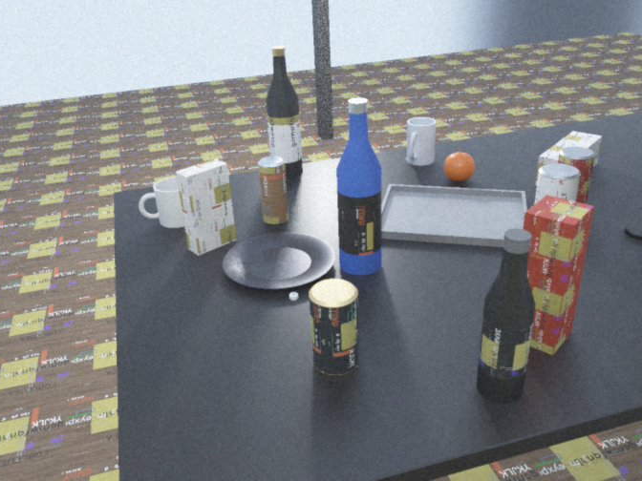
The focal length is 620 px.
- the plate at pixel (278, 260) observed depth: 1.15 m
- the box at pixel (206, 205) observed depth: 1.16 m
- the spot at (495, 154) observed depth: 1.58 m
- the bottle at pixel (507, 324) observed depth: 0.75 m
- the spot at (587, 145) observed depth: 1.41 m
